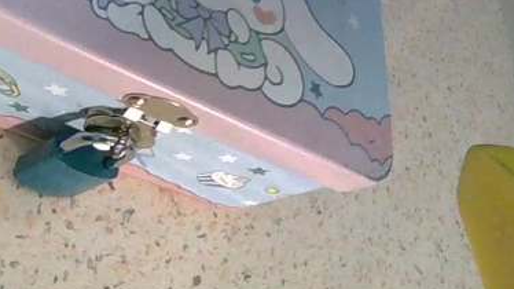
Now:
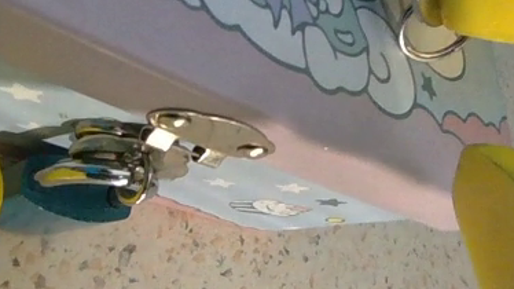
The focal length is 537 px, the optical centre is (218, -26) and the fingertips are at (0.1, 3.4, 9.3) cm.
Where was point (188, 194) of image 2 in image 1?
[168, 170]
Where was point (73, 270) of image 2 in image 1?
[91, 220]
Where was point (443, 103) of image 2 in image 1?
[327, 101]
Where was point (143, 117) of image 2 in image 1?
[122, 101]
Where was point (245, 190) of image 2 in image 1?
[202, 163]
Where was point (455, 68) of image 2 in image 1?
[344, 79]
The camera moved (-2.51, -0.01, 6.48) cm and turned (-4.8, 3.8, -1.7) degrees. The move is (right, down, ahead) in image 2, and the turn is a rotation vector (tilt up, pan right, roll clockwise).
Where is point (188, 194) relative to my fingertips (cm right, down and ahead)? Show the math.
Match in image 1: (168, 170)
Lens distortion: small
Corrected for the turn = (168, 170) rotated by (4.8, -3.8, 1.7) degrees = (129, 120)
Shift in y = 120 - 194 = -74 px
Pixels from centre = 120 - (-26) = 146 px
Depth = (focal length * move down - pixels from centre * move ahead) / shift = (537 * (-0.01) - 146 * 6.48) / (-74) = (-5.37 - 946.08) / (-74) = -951.45 / (-74) = 12.9 cm
Right of the camera = (x - centre x) * depth / focal length = (188 - 218) * 12.9 / 537 = -0.7 cm
Down from the camera = (y - centre y) * depth / focal length = (194 - (-26)) * 12.9 / 537 = 5.3 cm
From the fingertips = (right, down, depth) - fingertips = (-0.7, 5.3, 12.9) - (0.1, 3.4, 9.3) = (-0.8, 1.9, 3.6) cm
Between the fingers? no
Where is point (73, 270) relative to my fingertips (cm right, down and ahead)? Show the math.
Match in image 1: (91, 220)
Lens distortion: small
Corrected for the turn = (91, 220) rotated by (4.8, -3.8, 1.7) degrees = (51, 167)
Shift in y = 167 - 270 = -103 px
Pixels from centre = 167 - (-26) = 193 px
Depth = (focal length * move down - pixels from centre * move ahead) / shift = (537 * (-0.01) - 193 * 6.48) / (-103) = (-5.37 - 1250.64) / (-103) = -1256.01 / (-103) = 12.2 cm
Right of the camera = (x - centre x) * depth / focal length = (73 - 218) * 12.2 / 537 = -3.3 cm
Down from the camera = (y - centre y) * depth / focal length = (270 - (-26)) * 12.2 / 537 = 6.7 cm
From the fingertips = (right, down, depth) - fingertips = (-3.3, 6.7, 12.2) - (0.1, 3.4, 9.3) = (-3.4, 3.3, 2.9) cm
Between the fingers? no
